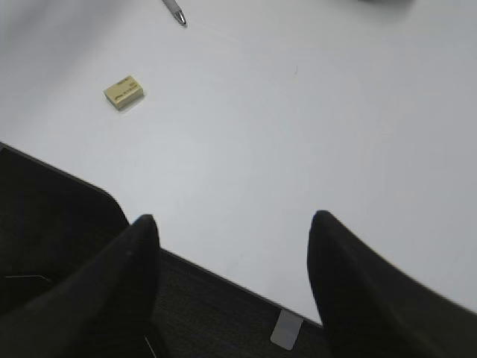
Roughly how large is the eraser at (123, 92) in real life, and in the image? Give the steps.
Real size ~ 3.3 cm
Opposite edges: (110, 101), (138, 83)
Apparent size = sqrt((138 - 110)**2 + (101 - 83)**2) = 33 px
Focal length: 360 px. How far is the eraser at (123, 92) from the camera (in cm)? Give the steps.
Depth = focal length * real size / apparent size = 360 * 3.3 / 33 = 36.0 cm
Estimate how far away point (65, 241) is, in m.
0.959
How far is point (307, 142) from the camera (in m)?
0.369
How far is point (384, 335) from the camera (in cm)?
6.7
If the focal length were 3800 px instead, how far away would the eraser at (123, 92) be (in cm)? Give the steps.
Depth = focal length * real size / apparent size = 3800 * 3.3 / 33 = 380.0 cm
